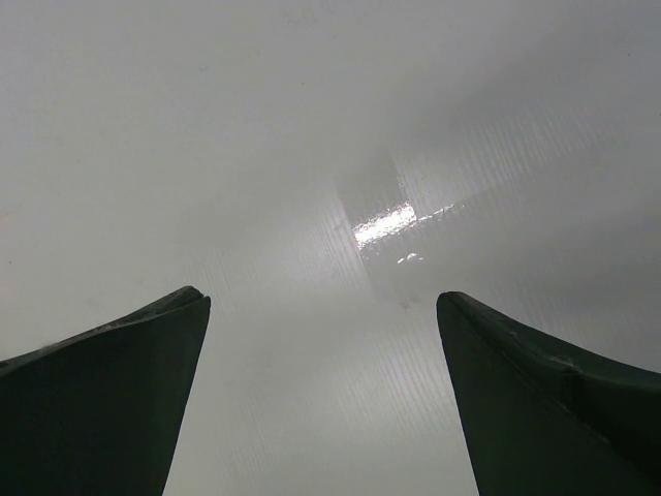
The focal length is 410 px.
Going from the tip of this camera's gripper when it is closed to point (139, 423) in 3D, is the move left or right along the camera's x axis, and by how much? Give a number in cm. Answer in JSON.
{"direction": "left", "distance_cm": 4.3}

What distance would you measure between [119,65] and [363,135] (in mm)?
271

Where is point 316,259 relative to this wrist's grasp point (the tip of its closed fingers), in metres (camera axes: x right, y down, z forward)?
(-0.008, -0.009, 0.178)

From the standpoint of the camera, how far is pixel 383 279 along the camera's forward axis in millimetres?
307

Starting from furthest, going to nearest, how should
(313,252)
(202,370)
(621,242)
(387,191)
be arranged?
(202,370)
(313,252)
(387,191)
(621,242)

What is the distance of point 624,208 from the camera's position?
24.8 cm

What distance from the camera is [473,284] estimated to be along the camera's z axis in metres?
0.283

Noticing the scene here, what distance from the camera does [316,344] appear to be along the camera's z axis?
331 mm

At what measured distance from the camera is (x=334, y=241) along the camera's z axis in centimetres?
32.1

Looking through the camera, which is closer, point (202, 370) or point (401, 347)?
point (401, 347)

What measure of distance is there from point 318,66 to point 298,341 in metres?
0.221

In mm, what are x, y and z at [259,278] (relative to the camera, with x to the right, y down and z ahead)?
(-60, 27, 348)

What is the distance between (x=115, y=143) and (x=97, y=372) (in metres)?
0.390

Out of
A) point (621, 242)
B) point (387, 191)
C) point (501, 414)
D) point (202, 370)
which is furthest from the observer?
point (202, 370)

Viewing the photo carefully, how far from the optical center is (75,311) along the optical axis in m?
0.437

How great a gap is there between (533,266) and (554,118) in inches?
3.78

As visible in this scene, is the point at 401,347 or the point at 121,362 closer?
the point at 121,362

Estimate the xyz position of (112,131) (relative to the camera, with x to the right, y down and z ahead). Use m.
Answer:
(-0.220, -0.117, 0.407)

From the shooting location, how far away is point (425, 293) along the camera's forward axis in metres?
0.296

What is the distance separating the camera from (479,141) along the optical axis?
0.910ft

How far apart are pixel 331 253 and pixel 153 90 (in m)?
0.236

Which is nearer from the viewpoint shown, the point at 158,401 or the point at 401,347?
the point at 158,401

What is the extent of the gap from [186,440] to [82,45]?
1.368 feet

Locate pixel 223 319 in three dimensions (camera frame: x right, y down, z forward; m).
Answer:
(-0.095, 0.065, 0.365)

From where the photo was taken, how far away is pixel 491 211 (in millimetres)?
277

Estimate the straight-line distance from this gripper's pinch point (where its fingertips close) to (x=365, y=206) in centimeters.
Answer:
17.1

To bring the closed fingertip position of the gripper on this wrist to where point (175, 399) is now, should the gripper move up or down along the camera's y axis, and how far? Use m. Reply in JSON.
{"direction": "down", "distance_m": 0.026}
